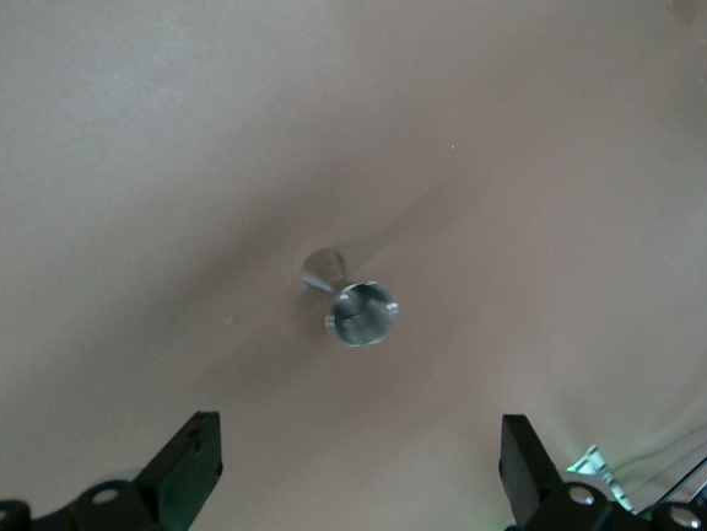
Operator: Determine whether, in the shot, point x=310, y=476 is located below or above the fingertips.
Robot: Below.
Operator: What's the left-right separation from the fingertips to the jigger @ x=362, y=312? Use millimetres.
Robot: 13 mm to the left.
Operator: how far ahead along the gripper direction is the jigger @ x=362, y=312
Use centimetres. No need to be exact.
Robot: 19 cm.
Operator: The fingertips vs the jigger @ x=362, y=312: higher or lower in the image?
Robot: Lower.
